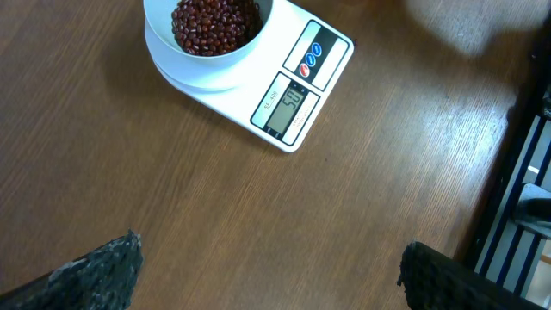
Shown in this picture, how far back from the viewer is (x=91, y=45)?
1.108 feet

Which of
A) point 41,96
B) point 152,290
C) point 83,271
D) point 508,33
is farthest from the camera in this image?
point 508,33

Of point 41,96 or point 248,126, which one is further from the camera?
point 41,96

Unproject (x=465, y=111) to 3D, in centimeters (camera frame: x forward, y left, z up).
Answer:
(33.8, -23.1, 5.4)

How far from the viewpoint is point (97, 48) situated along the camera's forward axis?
337mm

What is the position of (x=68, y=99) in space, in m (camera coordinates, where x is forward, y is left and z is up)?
(0.330, 0.247, 0.067)

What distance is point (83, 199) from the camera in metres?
0.316

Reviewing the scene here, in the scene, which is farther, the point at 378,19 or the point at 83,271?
the point at 378,19

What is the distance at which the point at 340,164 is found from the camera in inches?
12.88

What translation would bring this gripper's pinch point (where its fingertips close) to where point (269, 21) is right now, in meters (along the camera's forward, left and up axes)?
(0.155, 0.005, 0.155)

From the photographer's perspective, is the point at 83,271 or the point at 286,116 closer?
the point at 83,271

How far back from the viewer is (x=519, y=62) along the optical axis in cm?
34.7

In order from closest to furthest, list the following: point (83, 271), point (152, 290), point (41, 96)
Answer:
point (83, 271) < point (152, 290) < point (41, 96)

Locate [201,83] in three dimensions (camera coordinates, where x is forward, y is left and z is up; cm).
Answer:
(29.4, 7.8, 7.6)

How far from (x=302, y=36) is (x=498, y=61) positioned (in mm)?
251

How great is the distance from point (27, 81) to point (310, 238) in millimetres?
384

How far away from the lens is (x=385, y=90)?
33.8 centimetres

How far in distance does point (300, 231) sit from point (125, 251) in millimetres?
250

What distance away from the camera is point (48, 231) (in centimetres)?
31.2

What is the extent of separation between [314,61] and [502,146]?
9.85 inches

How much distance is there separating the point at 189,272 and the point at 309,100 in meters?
0.235

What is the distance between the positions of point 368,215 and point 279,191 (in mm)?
106

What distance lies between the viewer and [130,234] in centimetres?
31.3

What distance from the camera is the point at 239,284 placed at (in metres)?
0.309

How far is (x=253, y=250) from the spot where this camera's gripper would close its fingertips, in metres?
0.232

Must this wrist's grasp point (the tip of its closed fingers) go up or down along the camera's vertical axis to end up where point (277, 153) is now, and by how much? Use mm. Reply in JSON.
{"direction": "up", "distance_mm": 36}

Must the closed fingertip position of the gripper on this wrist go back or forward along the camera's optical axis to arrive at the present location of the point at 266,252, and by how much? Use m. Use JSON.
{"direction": "forward", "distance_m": 0.219}
